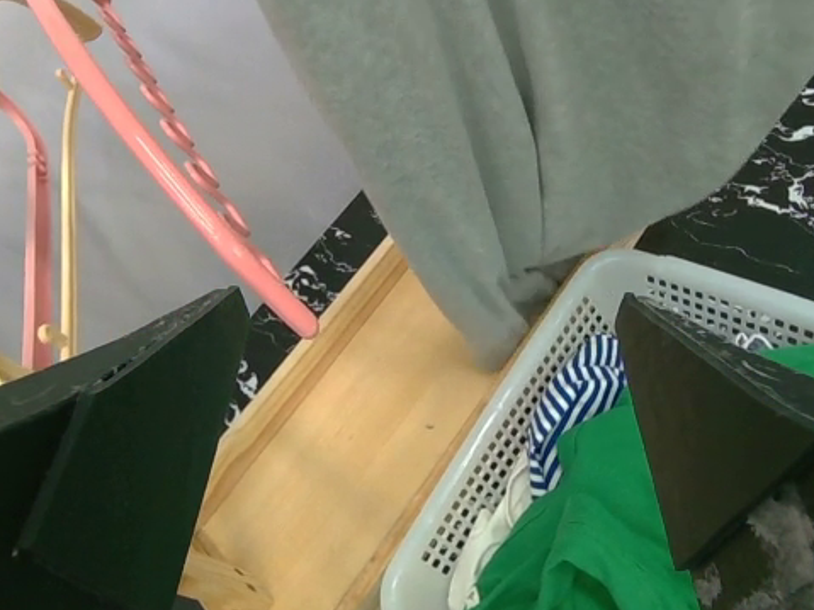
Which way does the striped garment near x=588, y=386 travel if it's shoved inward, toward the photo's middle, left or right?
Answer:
left
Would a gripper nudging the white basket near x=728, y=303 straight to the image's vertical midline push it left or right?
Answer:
left
